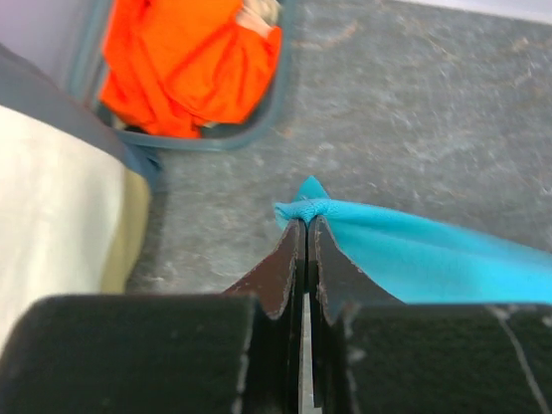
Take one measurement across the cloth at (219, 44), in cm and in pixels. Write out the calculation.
Physical size ≈ 22.4 cm
Edges: (112, 17), (277, 59)
Size in pixels = √((277 - 112)² + (59 - 17)²) = 170 px
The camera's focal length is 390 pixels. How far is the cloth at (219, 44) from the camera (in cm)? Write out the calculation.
Depth = focal length × physical size / size in pixels = 390 × 22.4 / 170 = 51.4 cm
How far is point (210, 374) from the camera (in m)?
0.03
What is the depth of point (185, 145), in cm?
44.6
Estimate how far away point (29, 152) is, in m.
0.29
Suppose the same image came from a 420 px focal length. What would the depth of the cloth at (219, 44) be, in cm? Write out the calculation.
Depth = focal length × physical size / size in pixels = 420 × 22.4 / 170 = 55.3 cm
